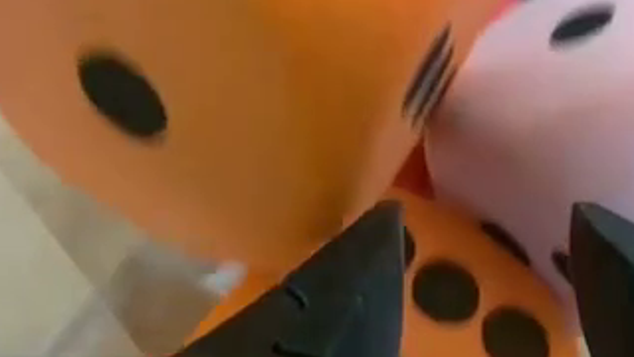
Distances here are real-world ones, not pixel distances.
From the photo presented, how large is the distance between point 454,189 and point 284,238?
60mm

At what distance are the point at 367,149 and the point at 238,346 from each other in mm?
45

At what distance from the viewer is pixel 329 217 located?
0.366 ft

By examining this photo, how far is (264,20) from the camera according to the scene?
0.09 m

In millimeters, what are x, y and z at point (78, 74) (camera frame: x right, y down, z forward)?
(-38, -17, 111)

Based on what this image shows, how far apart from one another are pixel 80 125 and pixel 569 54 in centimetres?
10.1

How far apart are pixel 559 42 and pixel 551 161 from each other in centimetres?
3.3

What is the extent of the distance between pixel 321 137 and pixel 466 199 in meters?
0.07

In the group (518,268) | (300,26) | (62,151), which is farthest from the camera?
(518,268)

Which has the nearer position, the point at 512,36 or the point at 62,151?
the point at 62,151

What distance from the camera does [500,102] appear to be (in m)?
0.14

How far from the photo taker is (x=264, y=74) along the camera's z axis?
0.299ft

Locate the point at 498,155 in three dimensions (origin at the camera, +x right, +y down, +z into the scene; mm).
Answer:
(41, -5, 142)

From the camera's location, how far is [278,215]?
0.367ft

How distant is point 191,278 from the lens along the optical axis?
22.5 cm

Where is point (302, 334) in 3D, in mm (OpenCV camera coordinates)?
(-1, 15, 66)

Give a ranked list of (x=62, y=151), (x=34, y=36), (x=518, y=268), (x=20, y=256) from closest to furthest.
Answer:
(x=34, y=36), (x=62, y=151), (x=518, y=268), (x=20, y=256)

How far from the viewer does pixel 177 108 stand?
0.10m

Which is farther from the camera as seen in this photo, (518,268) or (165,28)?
(518,268)

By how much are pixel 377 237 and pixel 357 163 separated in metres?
0.02

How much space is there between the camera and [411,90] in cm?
10.2

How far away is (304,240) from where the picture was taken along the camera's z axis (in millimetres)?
116

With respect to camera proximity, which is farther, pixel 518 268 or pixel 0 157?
pixel 0 157
